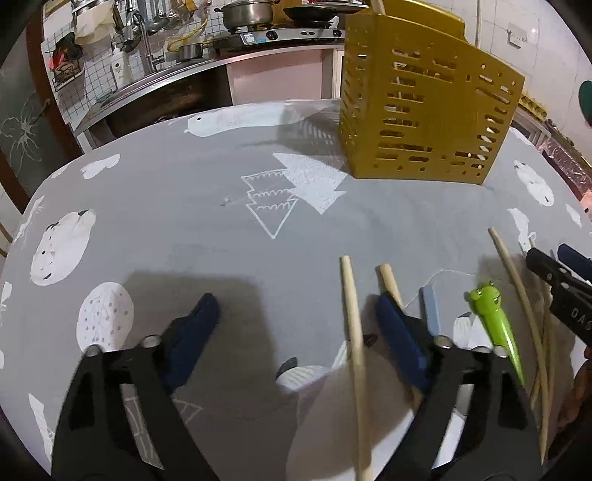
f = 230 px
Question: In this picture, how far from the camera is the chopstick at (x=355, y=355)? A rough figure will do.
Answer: 4 inches

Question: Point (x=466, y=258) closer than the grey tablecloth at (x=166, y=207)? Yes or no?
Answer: Yes

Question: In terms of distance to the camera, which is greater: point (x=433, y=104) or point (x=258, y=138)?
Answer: Point (x=258, y=138)

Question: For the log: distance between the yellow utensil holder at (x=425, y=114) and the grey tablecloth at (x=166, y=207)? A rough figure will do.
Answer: 8 inches

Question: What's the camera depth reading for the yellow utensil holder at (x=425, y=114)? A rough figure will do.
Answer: 5 inches

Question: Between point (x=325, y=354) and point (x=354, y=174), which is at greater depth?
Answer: Point (x=354, y=174)

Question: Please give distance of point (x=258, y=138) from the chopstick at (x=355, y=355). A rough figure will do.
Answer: 8 inches

